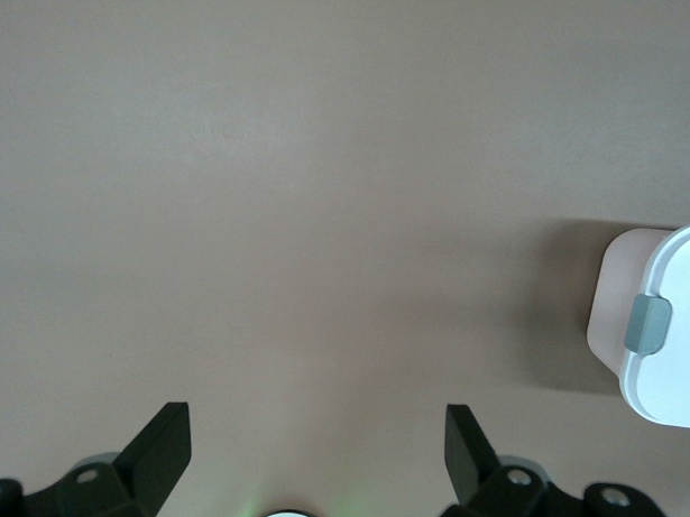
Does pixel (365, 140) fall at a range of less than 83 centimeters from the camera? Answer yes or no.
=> yes
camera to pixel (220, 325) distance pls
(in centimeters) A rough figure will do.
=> 65 centimeters
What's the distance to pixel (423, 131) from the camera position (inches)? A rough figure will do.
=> 23 inches
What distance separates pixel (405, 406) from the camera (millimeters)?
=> 664 millimeters
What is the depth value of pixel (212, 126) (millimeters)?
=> 595 millimeters
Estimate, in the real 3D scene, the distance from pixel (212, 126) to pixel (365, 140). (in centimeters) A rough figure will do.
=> 21 centimeters
